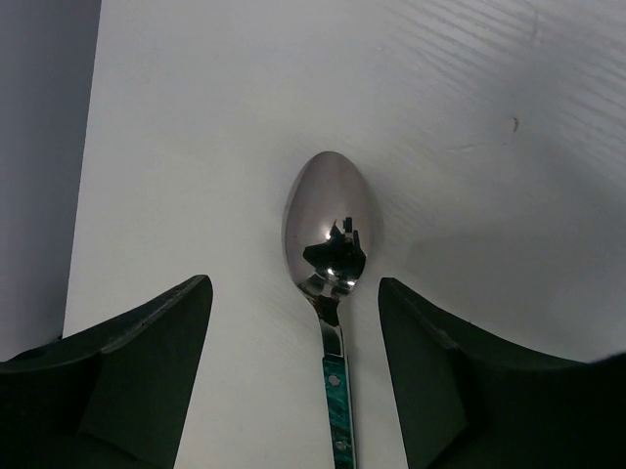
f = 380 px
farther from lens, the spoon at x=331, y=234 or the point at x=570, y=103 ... spoon at x=331, y=234
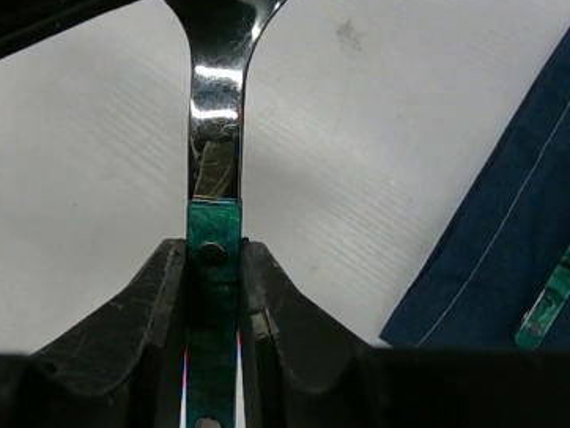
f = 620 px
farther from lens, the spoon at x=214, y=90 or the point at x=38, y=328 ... point at x=38, y=328
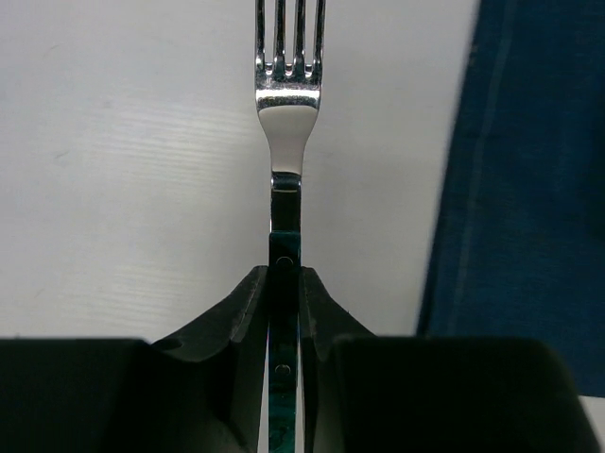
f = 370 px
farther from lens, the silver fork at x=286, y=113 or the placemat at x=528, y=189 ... placemat
